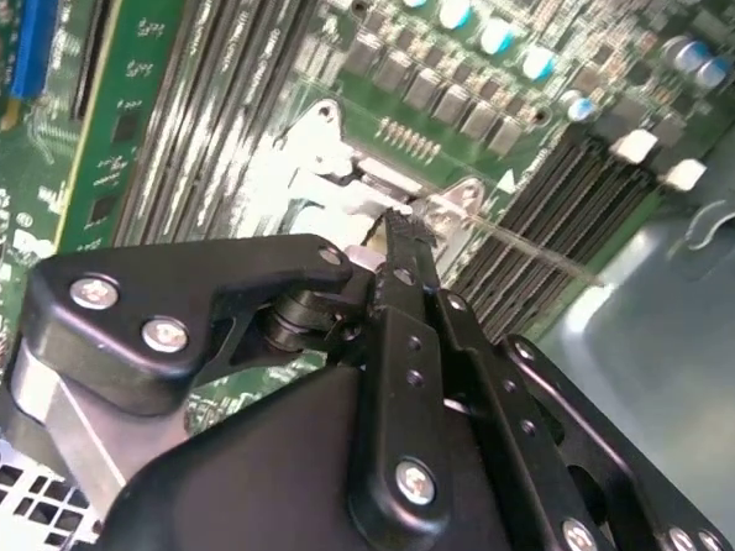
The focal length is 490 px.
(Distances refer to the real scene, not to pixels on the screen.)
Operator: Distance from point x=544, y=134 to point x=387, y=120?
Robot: About 0.052 m.
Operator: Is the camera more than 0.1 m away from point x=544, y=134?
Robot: yes
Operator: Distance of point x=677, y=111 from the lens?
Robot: Approximately 0.156 m.
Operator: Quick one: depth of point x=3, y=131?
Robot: Around 0.161 m.
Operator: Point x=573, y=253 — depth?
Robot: The depth is 0.182 m.
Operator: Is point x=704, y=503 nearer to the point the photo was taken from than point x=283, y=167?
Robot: yes
